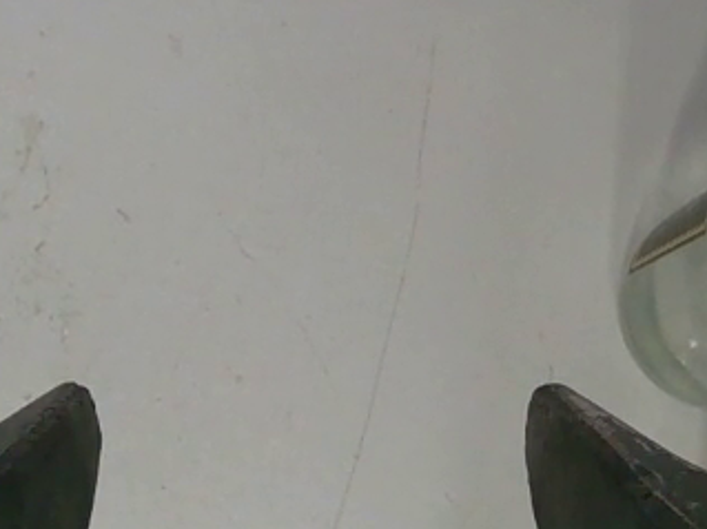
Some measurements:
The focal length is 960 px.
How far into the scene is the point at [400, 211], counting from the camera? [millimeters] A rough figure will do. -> 400
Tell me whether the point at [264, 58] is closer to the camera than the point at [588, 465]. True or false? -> false
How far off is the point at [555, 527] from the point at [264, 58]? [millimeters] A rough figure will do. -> 313
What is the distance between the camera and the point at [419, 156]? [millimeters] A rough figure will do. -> 404
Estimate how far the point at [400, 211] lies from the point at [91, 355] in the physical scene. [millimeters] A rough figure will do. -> 140
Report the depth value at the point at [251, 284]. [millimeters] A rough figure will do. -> 394
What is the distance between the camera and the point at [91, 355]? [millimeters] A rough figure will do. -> 388
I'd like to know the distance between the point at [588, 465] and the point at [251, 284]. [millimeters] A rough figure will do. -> 287
